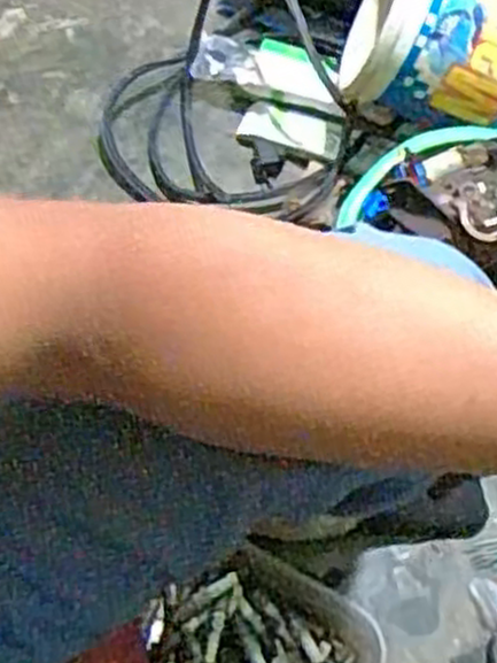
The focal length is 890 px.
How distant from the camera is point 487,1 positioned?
813mm

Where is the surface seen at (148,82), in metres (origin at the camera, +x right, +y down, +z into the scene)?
(-0.114, -0.286, 0.990)

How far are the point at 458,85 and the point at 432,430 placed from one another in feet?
2.014

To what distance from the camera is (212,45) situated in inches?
39.40

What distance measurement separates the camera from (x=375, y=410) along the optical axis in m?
0.303

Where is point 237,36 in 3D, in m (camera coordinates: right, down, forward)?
(-0.014, -0.361, 1.054)

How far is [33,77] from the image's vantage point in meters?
1.011

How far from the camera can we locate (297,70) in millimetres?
980

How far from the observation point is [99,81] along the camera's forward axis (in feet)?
3.305

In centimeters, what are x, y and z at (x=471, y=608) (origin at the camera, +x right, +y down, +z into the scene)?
(19.8, 24.4, 82.2)

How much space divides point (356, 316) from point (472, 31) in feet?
1.983

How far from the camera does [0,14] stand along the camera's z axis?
1042 millimetres

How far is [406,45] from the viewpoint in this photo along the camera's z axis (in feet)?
2.697

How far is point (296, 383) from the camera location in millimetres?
305

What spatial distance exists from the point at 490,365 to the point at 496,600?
592 millimetres
